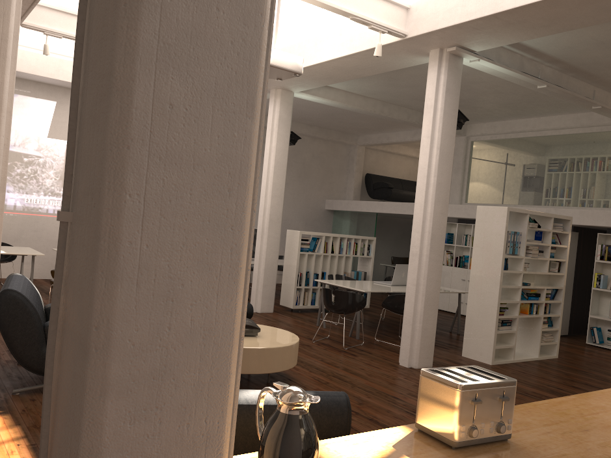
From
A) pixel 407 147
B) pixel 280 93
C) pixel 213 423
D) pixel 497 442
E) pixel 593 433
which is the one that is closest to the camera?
pixel 213 423

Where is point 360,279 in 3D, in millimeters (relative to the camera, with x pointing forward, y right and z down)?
(14373, 1362, 1258)

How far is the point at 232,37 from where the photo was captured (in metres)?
1.52

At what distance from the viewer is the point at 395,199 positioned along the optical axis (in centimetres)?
2014

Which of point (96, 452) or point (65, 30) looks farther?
point (65, 30)

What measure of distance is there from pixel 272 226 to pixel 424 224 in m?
4.67

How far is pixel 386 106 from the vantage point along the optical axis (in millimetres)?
14630

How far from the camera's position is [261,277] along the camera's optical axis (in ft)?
42.2

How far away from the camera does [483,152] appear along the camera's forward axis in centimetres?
1616

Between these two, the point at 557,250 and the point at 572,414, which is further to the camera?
the point at 557,250

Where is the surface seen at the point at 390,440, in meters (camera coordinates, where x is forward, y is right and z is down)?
(2.60, 0.38, 0.95)

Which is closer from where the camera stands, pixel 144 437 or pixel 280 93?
pixel 144 437

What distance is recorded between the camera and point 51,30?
10141 mm

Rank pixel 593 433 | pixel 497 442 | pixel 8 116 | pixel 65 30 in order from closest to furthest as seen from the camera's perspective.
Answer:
pixel 497 442, pixel 593 433, pixel 8 116, pixel 65 30

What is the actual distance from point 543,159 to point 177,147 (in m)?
14.7

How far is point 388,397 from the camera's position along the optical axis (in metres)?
7.29

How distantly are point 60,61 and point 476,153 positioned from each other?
11201 millimetres

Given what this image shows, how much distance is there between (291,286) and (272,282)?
1.83ft

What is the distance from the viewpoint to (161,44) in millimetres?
1408

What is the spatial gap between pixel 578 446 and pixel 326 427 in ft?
4.24

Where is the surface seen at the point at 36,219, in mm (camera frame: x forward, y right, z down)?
(14802, -6887, -241)

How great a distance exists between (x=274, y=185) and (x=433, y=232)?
482 centimetres

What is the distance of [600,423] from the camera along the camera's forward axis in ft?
10.3
